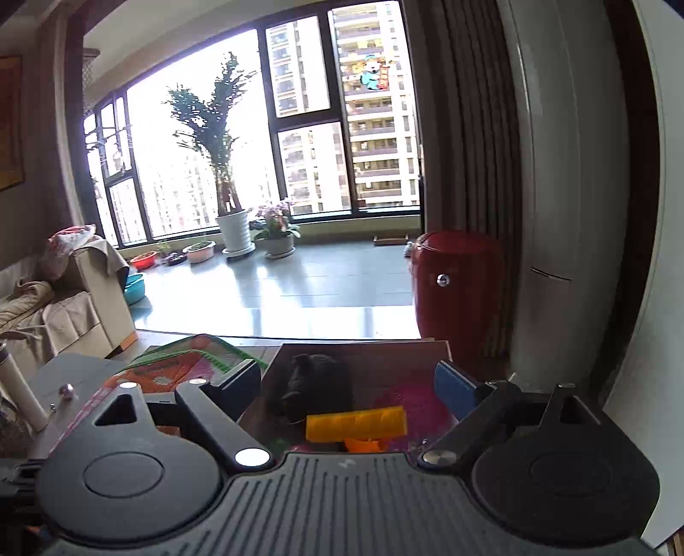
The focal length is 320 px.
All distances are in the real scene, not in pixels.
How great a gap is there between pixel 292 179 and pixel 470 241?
2.486 metres

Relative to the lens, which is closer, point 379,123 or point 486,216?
point 486,216

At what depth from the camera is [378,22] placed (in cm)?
210.9

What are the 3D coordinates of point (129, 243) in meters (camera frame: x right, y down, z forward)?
(-2.943, -0.632, 3.550)

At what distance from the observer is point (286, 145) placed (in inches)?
109.72

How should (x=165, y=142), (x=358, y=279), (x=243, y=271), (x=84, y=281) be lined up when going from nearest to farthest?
(x=84, y=281) → (x=358, y=279) → (x=243, y=271) → (x=165, y=142)

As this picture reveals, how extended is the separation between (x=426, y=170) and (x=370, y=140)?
194.2 cm

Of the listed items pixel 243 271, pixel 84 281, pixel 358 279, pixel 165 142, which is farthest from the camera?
pixel 165 142

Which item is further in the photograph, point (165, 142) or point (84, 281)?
point (165, 142)

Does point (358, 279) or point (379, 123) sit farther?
point (379, 123)

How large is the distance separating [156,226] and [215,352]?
3715mm

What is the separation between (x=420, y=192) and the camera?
1516 millimetres

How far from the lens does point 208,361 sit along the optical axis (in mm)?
468

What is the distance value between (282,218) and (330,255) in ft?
1.993

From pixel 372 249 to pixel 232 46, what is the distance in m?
2.495

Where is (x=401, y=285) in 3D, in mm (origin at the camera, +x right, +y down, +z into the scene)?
(328, -28, 1949)

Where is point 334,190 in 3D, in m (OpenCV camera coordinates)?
(-0.122, -0.945, 2.925)

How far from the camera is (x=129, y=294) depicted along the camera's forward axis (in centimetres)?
217.8

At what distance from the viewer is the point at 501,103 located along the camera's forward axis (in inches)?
30.67

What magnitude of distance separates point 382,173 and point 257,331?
1896 millimetres

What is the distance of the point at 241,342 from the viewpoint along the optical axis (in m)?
1.532

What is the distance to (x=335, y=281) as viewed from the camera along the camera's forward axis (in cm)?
213.0

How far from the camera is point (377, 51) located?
2.253m
